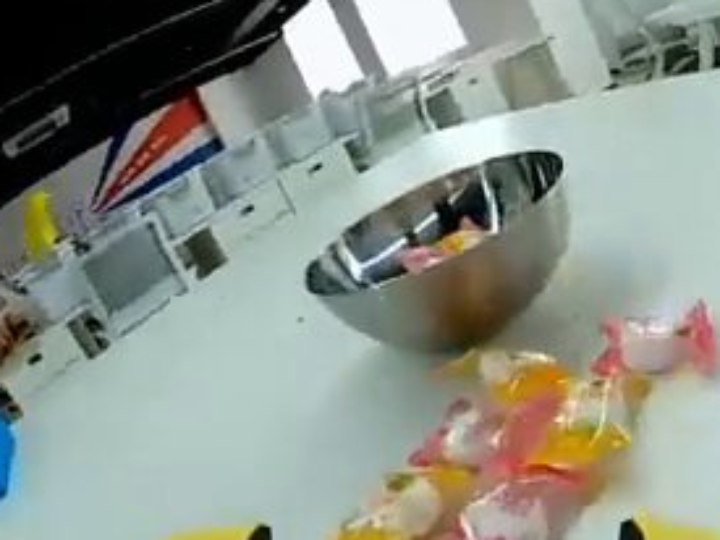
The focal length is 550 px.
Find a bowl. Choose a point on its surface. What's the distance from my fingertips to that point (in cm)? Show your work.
Where the fingertips would meet: pixel (431, 476), depth ≈ 12.4 cm
Bowl: pixel (454, 305), depth ≈ 31.6 cm
Ahead = object depth − fingertip depth = 31.6 − 12.4 = 19.2 cm
Right of the fingertips ≈ 0.9 cm
Down from the fingertips ≈ -2.6 cm
Straight-line distance = √(ahead² + right² + down²) = √(19.2² + 0.9² + (-2.6)²) = 19.4 cm
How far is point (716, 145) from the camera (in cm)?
50.8
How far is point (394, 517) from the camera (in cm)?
23.2
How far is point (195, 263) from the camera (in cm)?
236.0
